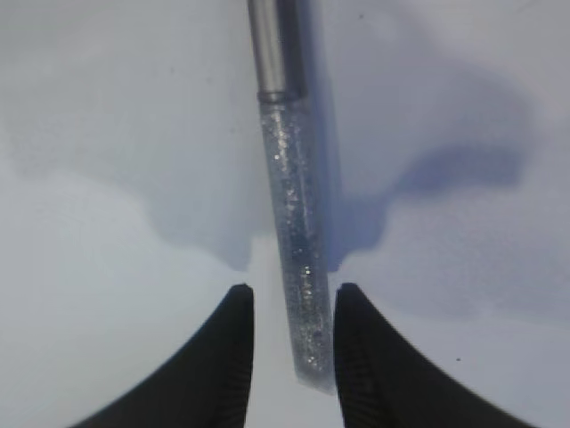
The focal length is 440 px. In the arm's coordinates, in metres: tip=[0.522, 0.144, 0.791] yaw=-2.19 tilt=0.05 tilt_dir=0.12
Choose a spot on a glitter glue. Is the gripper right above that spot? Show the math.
Glitter glue: at (298, 268)
Where the gripper would land: (294, 288)
Gap right in the picture ≈ 0.001 m
Gap up in the picture ≈ 0.007 m
Picture right, in the arm's axes = (cos(yaw), sin(yaw)) = (cos(-2.19), sin(-2.19)) = (-0.580, -0.814)
Picture up, in the arm's axes = (-sin(yaw), cos(yaw)) = (0.814, -0.580)
Move = gap right * picture right + gap up * picture up = 0.001 * (-0.580, -0.814) + 0.007 * (0.814, -0.580) = (0.005, -0.005) m
New position = tip + move = (0.522, 0.144) + (0.005, -0.005) = (0.527, 0.139) m
Length of the move = sqrt(0.005^2 + (-0.005)^2) = 0.007 m
Lined up (within 0.02 m)? 0.007 < 0.02, so yes
